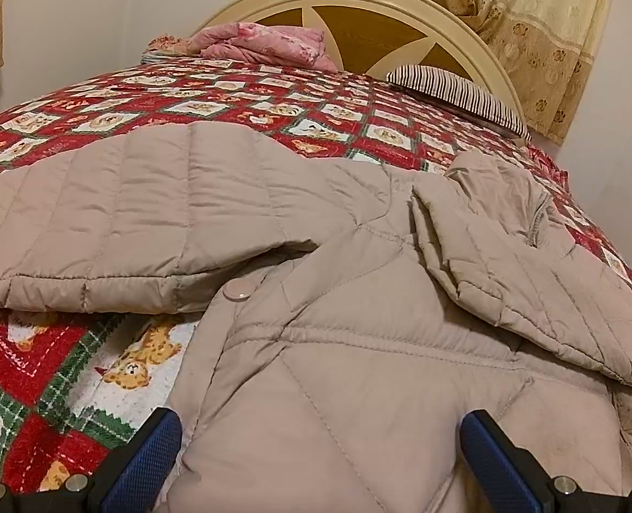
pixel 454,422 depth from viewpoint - 10 cm
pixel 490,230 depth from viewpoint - 19 cm
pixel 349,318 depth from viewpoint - 12 cm
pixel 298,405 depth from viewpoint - 9 cm
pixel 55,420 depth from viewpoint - 10 cm
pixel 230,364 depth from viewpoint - 10 cm
